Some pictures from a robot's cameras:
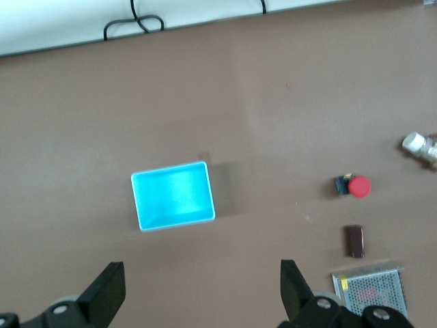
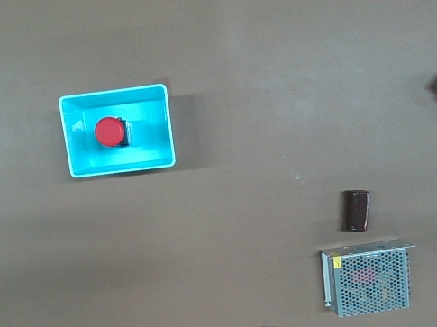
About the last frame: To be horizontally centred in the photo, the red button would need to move right.
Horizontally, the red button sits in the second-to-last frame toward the right.
